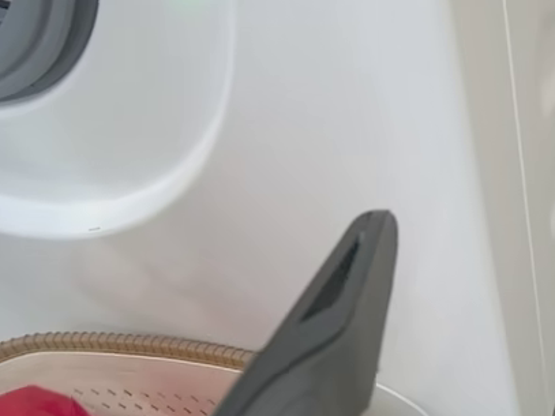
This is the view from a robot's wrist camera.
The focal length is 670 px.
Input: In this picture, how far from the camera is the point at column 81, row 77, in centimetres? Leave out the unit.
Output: 34.0
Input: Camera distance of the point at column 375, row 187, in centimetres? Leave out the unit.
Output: 26.3
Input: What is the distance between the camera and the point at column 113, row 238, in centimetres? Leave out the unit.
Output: 39.8
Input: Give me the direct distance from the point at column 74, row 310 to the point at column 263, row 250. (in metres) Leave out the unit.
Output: 0.209
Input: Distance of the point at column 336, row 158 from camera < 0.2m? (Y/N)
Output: N
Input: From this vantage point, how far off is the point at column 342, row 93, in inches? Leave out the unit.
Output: 9.2
